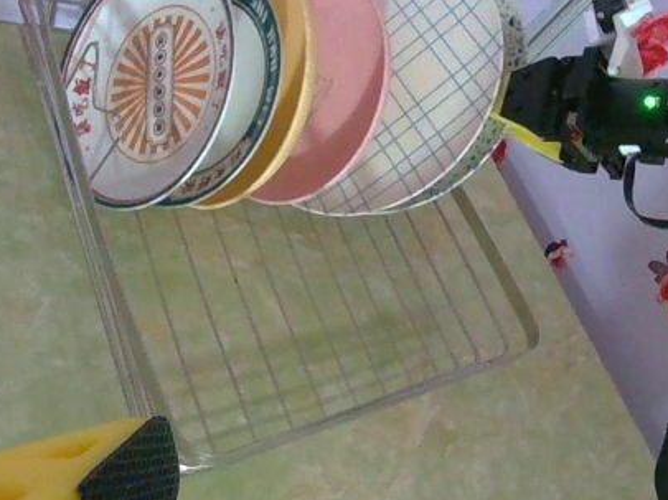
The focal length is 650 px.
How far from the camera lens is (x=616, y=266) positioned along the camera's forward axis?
768mm

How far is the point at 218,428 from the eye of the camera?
0.47 meters

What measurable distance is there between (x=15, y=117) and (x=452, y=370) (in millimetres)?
419

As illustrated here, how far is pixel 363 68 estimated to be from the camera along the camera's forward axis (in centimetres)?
49.2

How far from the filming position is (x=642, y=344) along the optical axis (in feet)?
2.46

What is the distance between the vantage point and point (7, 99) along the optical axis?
0.51 meters

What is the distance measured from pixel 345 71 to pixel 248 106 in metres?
0.10

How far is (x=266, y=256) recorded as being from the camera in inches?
22.16

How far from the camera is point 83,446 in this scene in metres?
0.09

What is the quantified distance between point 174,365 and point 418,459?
0.21 m

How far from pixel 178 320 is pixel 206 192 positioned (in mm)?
103

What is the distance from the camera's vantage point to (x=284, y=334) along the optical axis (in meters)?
0.53

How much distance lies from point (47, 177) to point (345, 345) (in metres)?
0.26

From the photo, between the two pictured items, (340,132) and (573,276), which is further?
(573,276)

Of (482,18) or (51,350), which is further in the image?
(482,18)

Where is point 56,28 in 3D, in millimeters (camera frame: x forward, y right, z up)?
(551, -227, 183)

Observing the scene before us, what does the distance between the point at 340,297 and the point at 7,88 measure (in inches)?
12.26

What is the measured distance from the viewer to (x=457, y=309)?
0.65 meters

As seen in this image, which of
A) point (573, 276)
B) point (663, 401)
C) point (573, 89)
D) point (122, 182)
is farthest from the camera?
point (573, 276)

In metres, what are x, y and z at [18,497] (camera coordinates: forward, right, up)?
(0.073, -0.033, -0.026)

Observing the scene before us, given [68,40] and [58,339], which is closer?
[58,339]

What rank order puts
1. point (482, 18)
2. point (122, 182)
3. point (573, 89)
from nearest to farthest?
point (573, 89) → point (122, 182) → point (482, 18)

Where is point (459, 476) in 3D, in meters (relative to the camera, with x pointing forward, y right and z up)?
(0.545, 0.106, -0.189)
